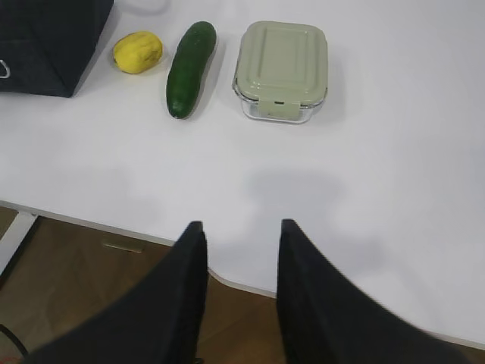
the lemon located at (138, 51) aperture needed: 7 cm
